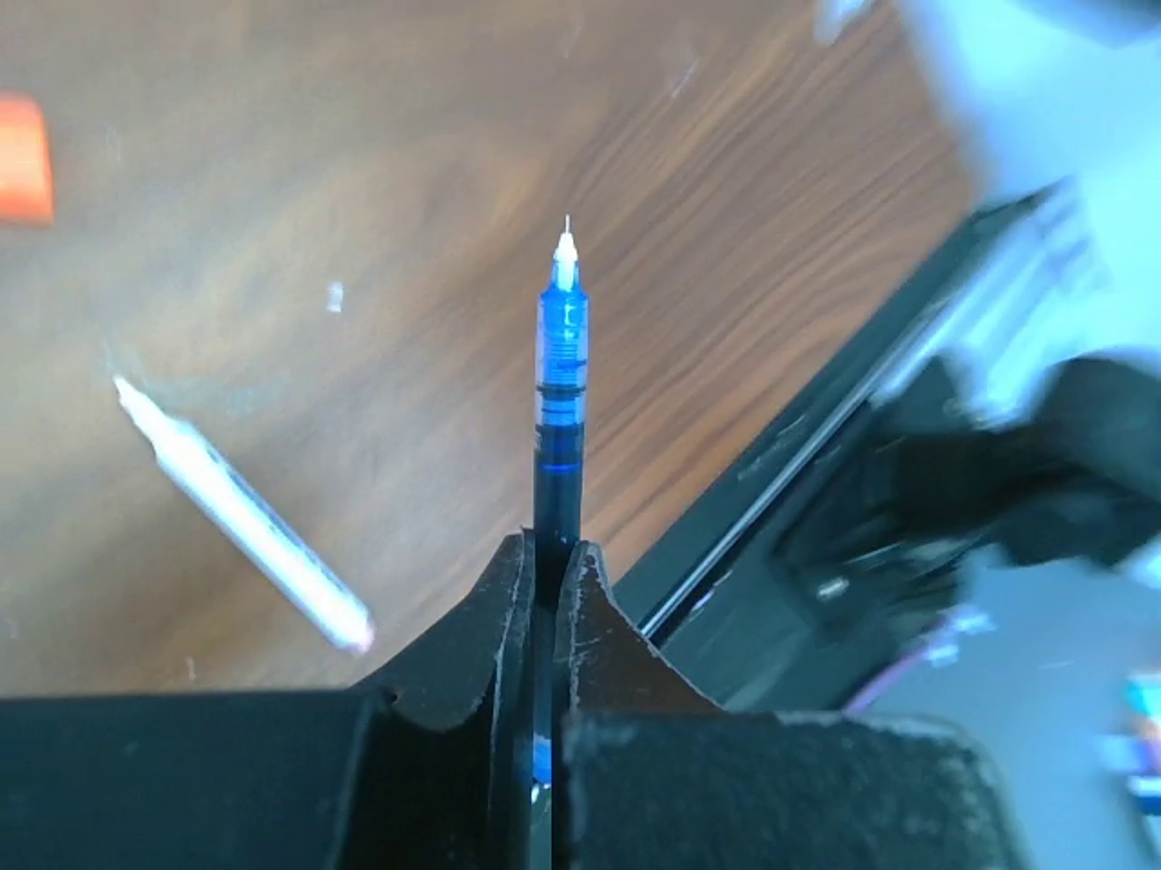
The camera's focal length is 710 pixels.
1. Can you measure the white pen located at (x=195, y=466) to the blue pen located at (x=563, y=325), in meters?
about 0.16 meters
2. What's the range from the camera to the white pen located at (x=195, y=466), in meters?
about 0.22 meters
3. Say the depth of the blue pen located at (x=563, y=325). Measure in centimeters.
about 13 centimeters
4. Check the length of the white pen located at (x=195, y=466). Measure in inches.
about 5 inches
